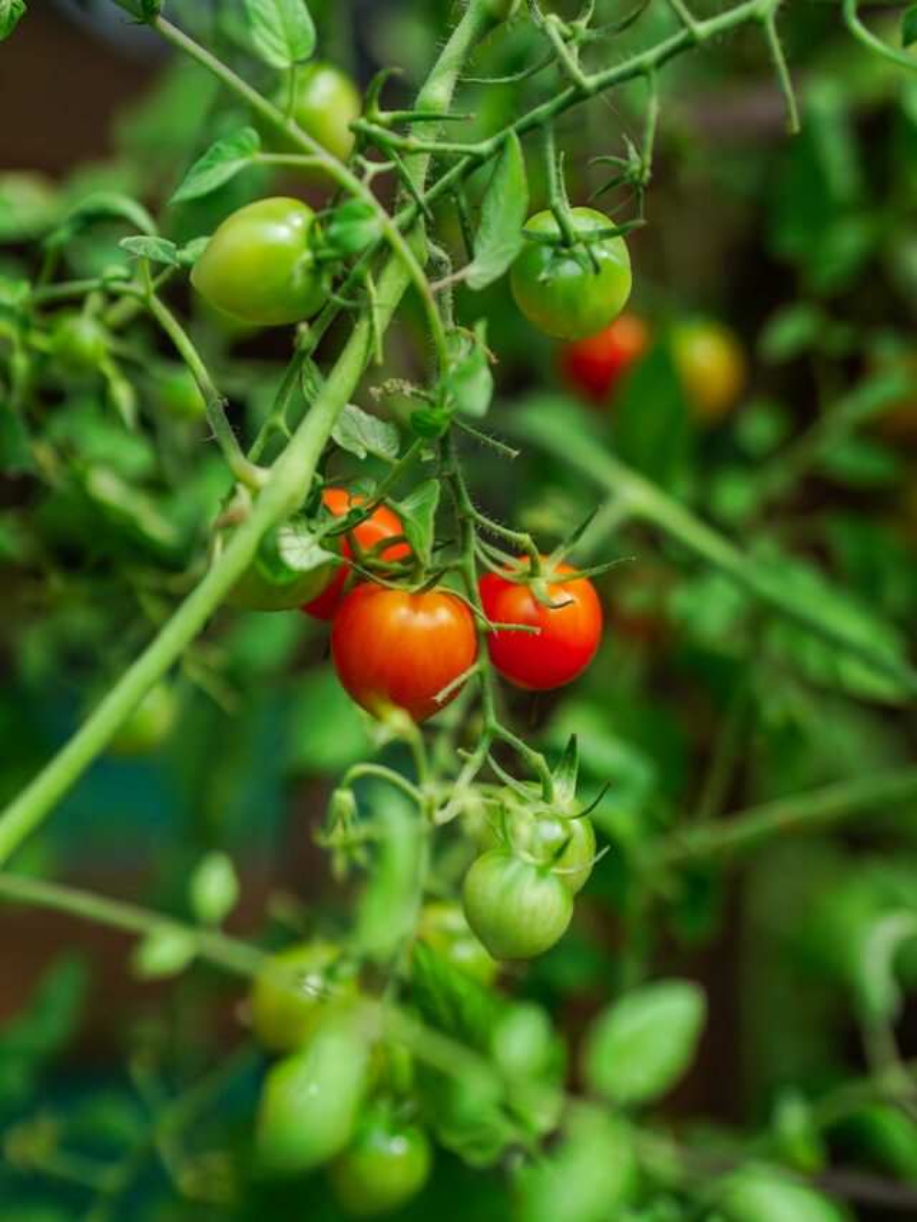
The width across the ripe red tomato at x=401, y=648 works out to 32 mm.
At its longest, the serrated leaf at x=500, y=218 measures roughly 32 mm.
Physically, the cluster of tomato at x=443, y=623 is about 67 mm in length.
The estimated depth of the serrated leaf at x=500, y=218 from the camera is 428 mm.
